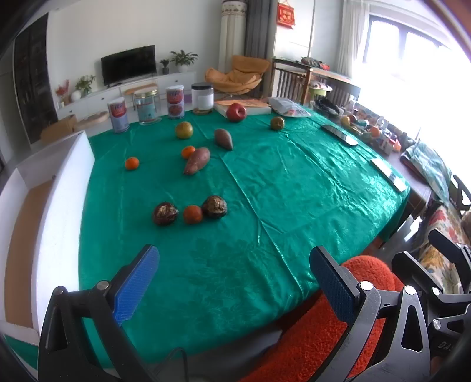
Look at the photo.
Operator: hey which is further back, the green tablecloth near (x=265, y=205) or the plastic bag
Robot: the plastic bag
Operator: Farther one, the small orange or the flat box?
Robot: the flat box
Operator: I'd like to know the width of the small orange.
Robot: 3.3 centimeters
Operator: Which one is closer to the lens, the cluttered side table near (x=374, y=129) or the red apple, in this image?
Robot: the red apple
